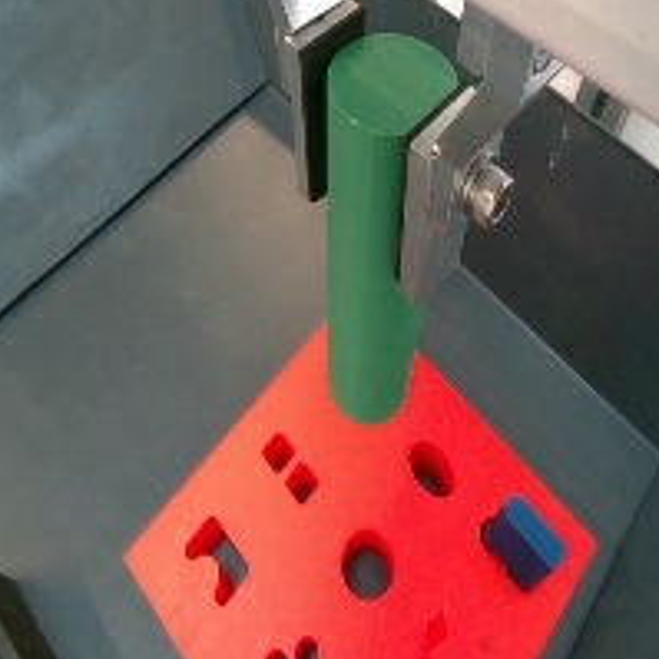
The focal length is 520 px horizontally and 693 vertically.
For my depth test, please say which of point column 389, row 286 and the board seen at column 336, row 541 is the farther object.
I'd go with the board seen at column 336, row 541.

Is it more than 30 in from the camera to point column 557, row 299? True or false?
False.

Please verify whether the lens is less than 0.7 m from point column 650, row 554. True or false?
True.

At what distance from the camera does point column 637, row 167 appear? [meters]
The depth is 0.348 m.

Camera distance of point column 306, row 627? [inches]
Approximately 13.2 in.

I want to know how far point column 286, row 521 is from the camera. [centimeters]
Estimated at 36.0 cm.

